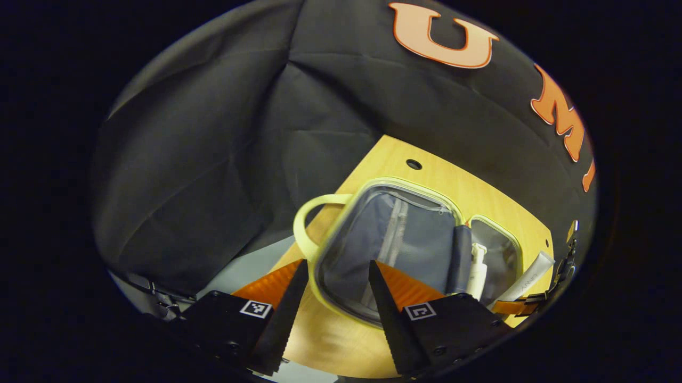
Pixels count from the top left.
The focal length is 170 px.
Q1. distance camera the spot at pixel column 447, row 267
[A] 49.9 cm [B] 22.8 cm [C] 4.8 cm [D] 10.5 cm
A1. B

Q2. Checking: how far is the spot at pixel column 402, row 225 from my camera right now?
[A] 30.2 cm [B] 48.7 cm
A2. A

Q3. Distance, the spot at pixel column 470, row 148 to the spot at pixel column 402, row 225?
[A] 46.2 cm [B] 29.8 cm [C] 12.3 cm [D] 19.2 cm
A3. A

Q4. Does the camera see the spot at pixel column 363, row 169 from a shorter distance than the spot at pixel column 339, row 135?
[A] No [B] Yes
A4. B

